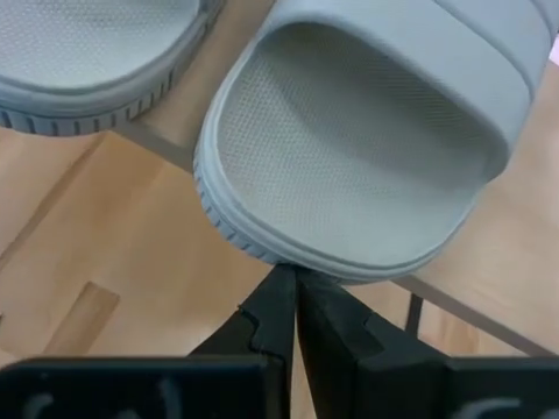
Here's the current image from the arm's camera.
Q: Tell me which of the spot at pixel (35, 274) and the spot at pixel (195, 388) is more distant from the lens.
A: The spot at pixel (35, 274)
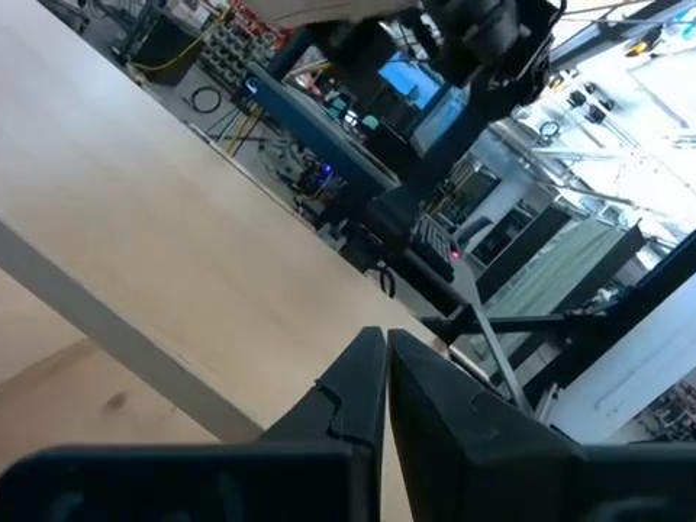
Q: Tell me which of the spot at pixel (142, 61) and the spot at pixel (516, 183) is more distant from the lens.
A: The spot at pixel (516, 183)
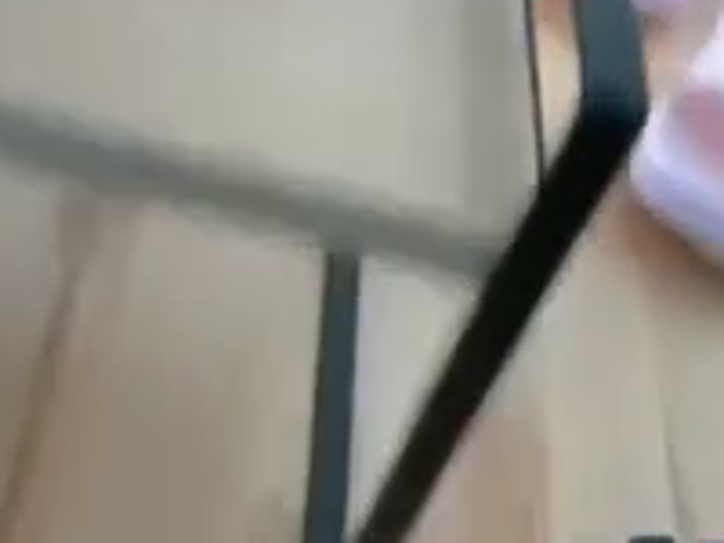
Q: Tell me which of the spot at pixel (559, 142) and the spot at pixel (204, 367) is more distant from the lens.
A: The spot at pixel (204, 367)
